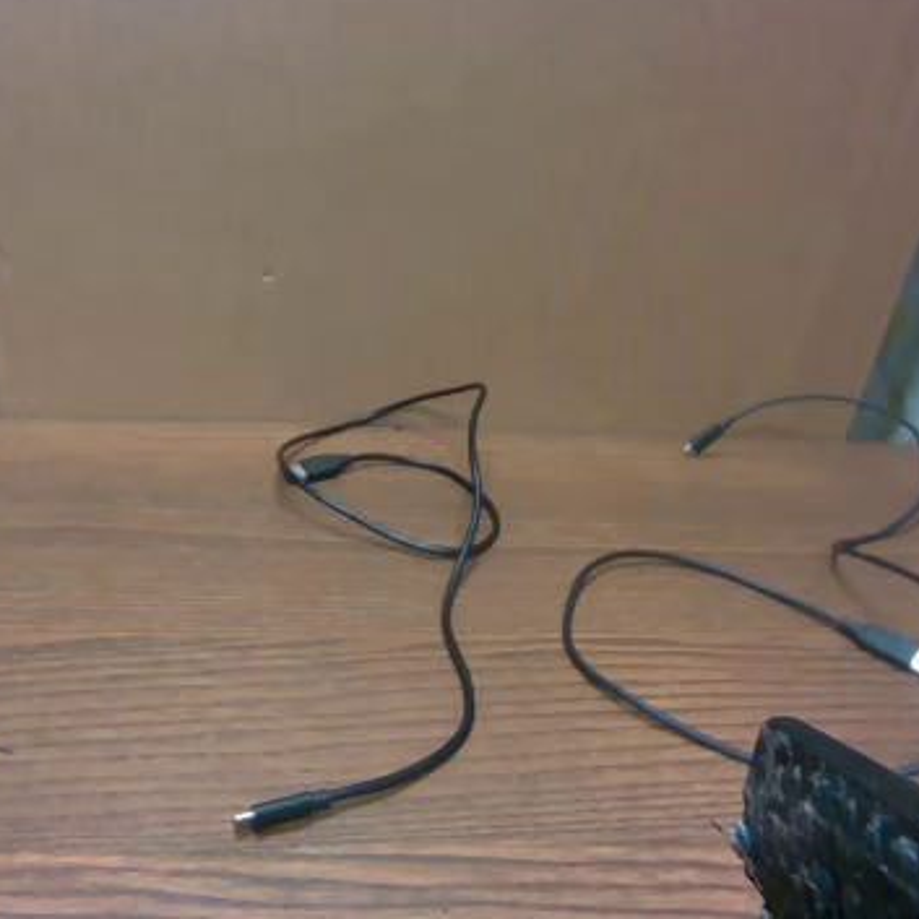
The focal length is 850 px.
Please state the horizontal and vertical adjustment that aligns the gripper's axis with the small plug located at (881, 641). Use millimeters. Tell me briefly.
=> Move 273 millimetres right and 195 millimetres down.
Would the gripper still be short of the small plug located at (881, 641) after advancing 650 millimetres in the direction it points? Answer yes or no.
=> No.
